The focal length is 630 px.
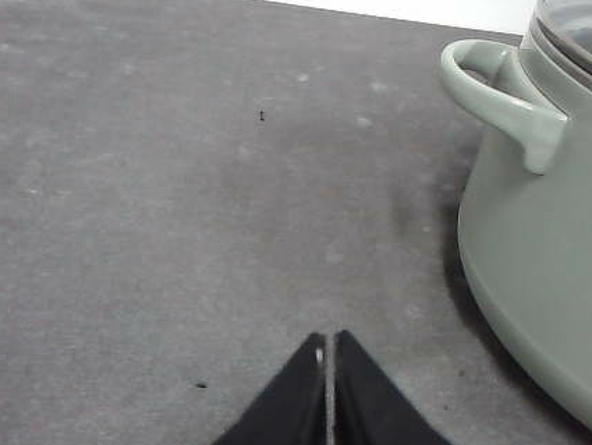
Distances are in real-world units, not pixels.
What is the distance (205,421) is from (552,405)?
14.7 cm

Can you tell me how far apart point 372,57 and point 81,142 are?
0.306m

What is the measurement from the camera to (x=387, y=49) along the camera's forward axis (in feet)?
2.069

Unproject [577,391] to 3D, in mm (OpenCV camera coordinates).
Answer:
(106, 64, 236)

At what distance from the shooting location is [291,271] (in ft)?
1.077

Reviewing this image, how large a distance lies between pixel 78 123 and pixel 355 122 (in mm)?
197

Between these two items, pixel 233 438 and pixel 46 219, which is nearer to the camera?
pixel 233 438

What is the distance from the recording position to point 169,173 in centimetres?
39.2

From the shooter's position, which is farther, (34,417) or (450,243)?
(450,243)

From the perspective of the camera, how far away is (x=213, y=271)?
1.056 ft

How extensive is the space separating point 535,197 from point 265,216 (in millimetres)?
169

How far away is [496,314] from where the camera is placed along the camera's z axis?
0.272 meters

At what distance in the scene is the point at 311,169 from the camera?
1.362ft

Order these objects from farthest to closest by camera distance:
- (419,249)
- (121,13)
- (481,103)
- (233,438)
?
(121,13) > (419,249) > (481,103) > (233,438)

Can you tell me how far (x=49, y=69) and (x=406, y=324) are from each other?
13.68 inches

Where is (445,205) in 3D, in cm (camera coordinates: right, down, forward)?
(9.5, -1.1, 39.7)

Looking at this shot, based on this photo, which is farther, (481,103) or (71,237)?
(71,237)

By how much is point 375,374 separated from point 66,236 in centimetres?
26.0

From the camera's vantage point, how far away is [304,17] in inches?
26.80

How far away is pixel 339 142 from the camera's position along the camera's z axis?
1.477 feet

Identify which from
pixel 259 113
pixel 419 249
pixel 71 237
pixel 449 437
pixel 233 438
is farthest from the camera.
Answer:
pixel 259 113

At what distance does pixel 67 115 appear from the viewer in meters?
0.437

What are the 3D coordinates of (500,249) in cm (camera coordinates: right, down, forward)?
(8.6, 1.1, 26.1)
